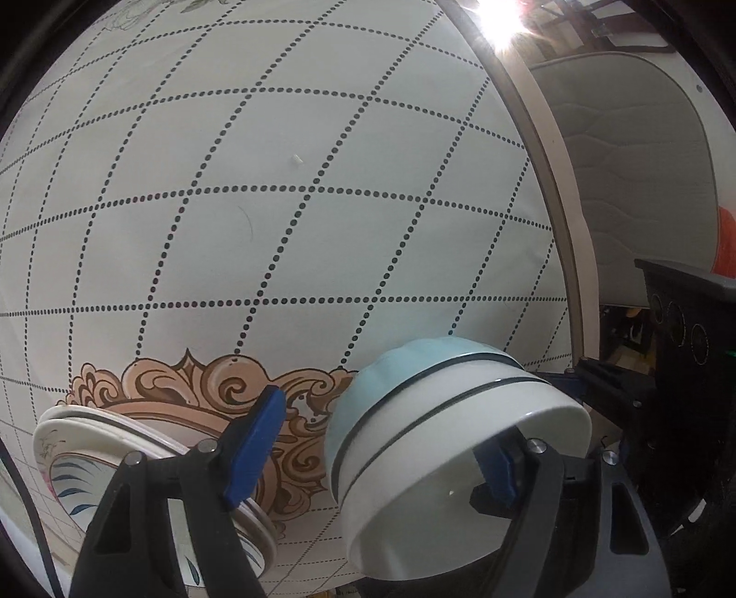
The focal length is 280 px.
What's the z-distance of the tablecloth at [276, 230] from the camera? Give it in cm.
Roughly 12.9 cm.
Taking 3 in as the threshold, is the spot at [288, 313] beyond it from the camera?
Yes.
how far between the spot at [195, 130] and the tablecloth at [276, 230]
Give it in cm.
Roughly 7.3 cm.
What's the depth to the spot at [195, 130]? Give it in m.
Roughly 0.100 m.
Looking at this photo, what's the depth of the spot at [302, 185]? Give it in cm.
Roughly 12.7 cm.
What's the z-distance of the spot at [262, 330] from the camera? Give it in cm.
Roughly 14.0 cm.
